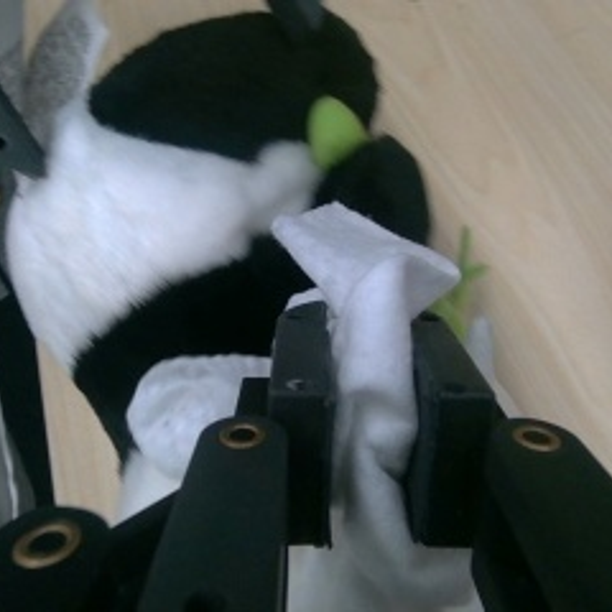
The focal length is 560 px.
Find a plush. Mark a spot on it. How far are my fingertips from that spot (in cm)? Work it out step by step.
Where the fingertips would meet: at (344, 338), depth: about 11.2 cm
Plush: at (212, 141), depth: about 13.5 cm
Ahead = object depth - fingertip depth = 13.5 - 11.2 = 2.3 cm
Right of the fingertips: about -3.0 cm
Down from the fingertips: about -4.7 cm
Total distance = sqrt(ahead^2 + right^2 + down^2) = sqrt(2.3^2 + (-3.0)^2 + (-4.7)^2) = 6.0 cm
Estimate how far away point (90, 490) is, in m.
0.239
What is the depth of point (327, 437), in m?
0.074
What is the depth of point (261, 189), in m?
0.133
